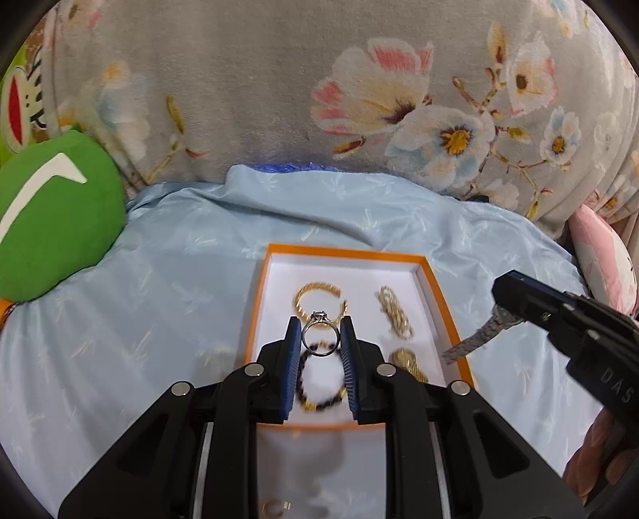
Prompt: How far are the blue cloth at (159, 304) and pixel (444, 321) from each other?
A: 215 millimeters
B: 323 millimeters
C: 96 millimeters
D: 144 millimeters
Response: B

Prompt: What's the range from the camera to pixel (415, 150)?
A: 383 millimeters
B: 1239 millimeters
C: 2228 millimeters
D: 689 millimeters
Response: A

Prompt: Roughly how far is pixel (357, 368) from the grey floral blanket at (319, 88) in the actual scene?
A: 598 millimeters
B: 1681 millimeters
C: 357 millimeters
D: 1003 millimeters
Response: C

